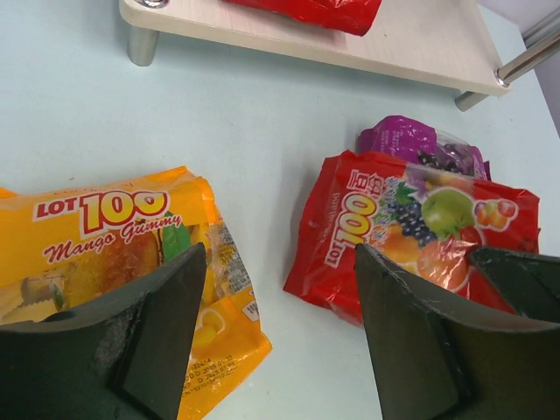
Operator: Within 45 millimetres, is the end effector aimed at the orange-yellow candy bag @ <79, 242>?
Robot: No.
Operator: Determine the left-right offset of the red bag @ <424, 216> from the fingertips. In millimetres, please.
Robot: Right 105 millimetres.
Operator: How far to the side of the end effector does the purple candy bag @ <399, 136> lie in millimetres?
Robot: Right 123 millimetres.
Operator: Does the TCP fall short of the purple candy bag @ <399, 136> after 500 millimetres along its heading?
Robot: No.
